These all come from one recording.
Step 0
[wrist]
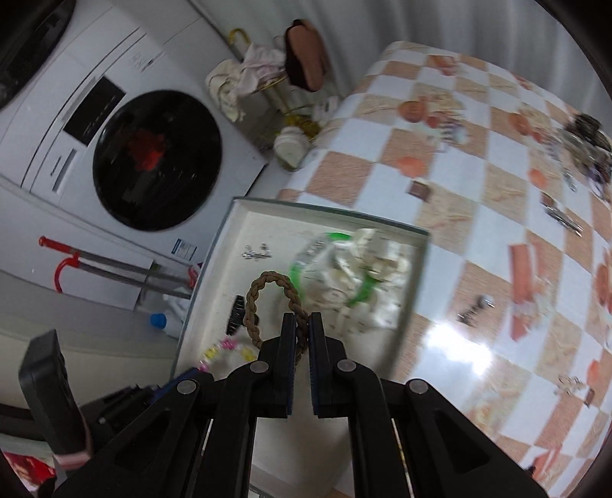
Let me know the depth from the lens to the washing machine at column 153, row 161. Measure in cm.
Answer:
59.5
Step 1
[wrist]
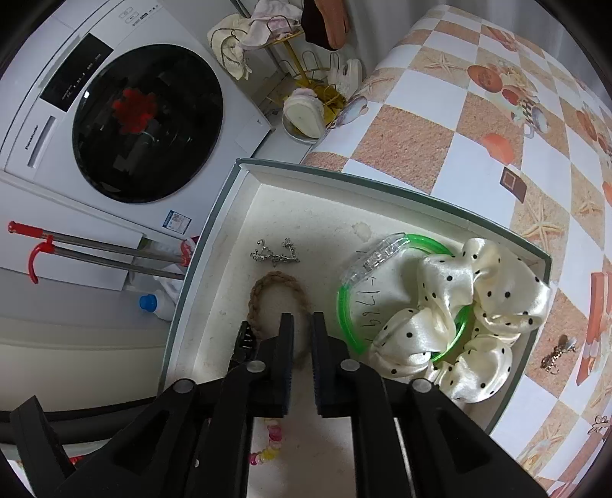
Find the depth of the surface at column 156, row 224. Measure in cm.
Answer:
68.3
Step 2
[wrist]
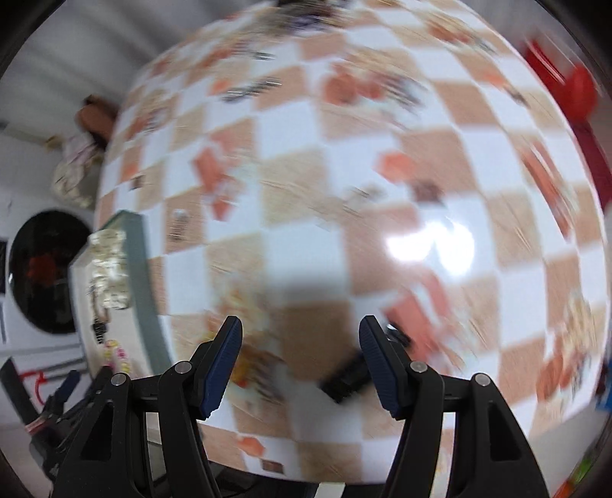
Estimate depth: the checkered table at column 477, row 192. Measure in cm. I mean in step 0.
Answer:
18.9
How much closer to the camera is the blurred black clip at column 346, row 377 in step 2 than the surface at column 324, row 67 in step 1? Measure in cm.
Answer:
55.2
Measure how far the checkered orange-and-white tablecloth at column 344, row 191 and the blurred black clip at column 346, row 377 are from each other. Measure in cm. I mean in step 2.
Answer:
14.7
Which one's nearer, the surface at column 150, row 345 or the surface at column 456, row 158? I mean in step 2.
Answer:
surface at column 456, row 158
